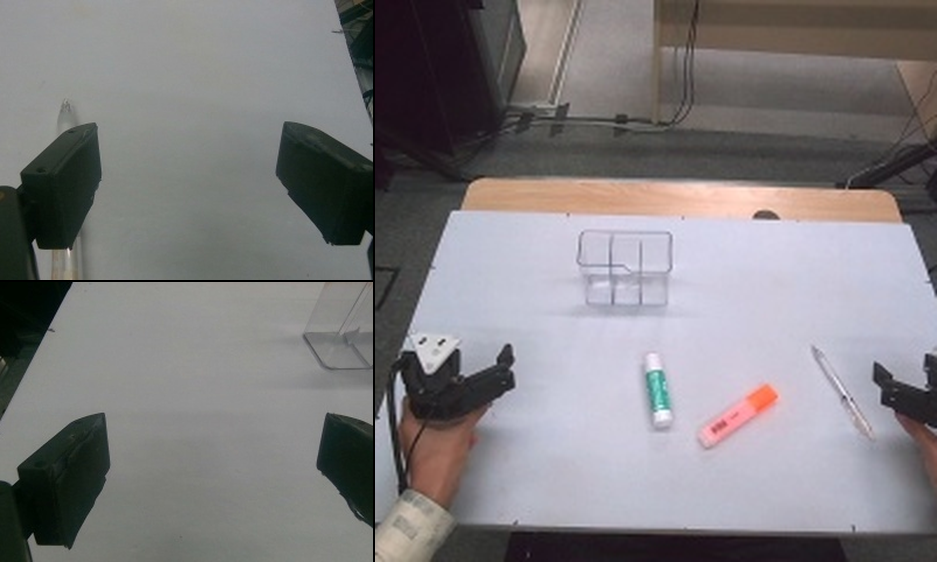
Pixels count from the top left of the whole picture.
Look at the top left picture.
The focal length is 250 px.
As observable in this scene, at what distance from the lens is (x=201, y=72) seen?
20.7 centimetres

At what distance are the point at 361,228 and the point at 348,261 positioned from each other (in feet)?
0.27

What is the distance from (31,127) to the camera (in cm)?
16.8

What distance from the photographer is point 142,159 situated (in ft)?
0.53

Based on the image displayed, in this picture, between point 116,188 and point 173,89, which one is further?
point 173,89

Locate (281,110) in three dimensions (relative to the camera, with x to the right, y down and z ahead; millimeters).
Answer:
(70, -22, 192)

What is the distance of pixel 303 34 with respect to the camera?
0.24 m

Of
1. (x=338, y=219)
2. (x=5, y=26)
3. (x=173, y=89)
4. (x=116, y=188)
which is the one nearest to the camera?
(x=338, y=219)

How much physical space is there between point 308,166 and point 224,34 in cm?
18.4

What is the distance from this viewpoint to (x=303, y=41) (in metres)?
0.24

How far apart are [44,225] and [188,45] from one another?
0.19 metres

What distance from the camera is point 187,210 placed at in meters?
0.15

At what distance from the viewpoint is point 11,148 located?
0.520 ft

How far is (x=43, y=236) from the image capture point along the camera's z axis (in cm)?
6.9

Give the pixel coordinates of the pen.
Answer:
(65, 123)

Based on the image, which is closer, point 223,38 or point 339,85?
point 339,85

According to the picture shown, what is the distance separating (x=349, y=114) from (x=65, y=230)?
0.20 m

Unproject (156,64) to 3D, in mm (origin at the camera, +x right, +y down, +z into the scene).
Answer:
(-25, -62, 209)
